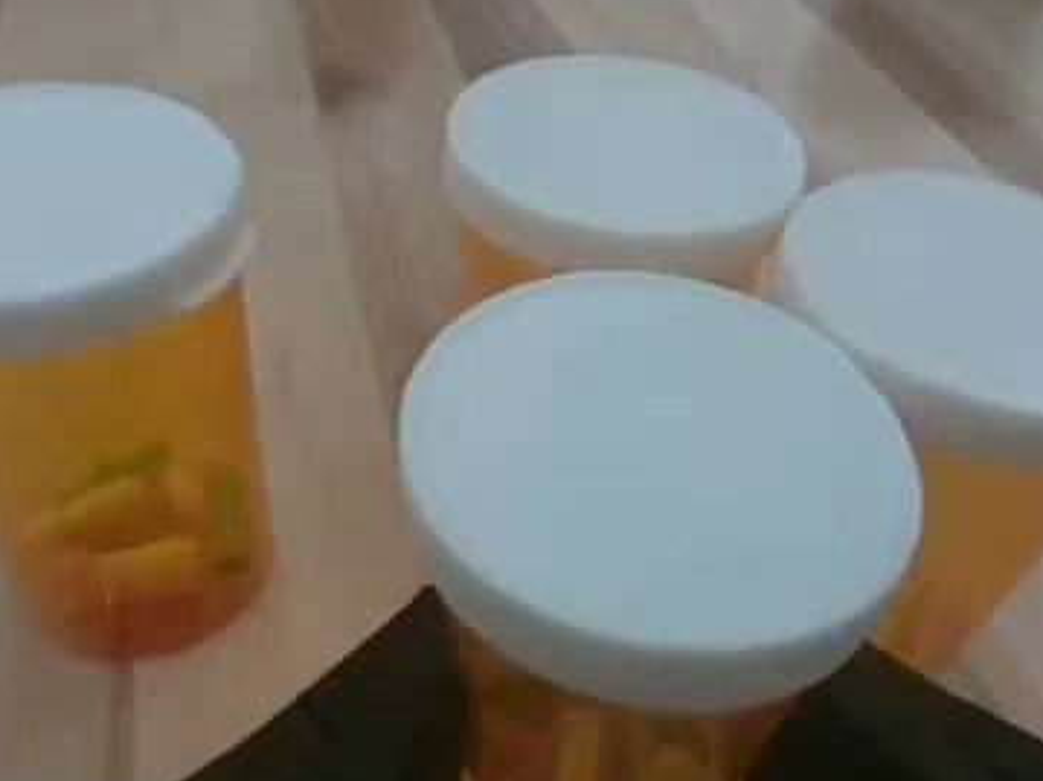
- Between the white-capped orange pill bottle @ (x=24, y=233) and the white cap @ (x=663, y=477), which has the smaller pixel column number, counting from the image's left edge: the white cap @ (x=663, y=477) or the white-capped orange pill bottle @ (x=24, y=233)?
1. the white cap
2. the white-capped orange pill bottle
- 2.
- A lid slides in horizontally and hides the white cap @ (x=663, y=477) only after hiding the white-capped orange pill bottle @ (x=24, y=233). From which side of the image does it enter: left or right?
1. right
2. left
- 2.
- Trimming the image from the top edge downward, which of the white cap @ (x=663, y=477) or the white-capped orange pill bottle @ (x=24, y=233) stays visible longer?
1. the white cap
2. the white-capped orange pill bottle
- 1.
- Suppose the picture is drawn on a screen starting at its bottom row. Which shows up first, the white cap @ (x=663, y=477) or the white-capped orange pill bottle @ (x=24, y=233)?
1. the white-capped orange pill bottle
2. the white cap
- 2.
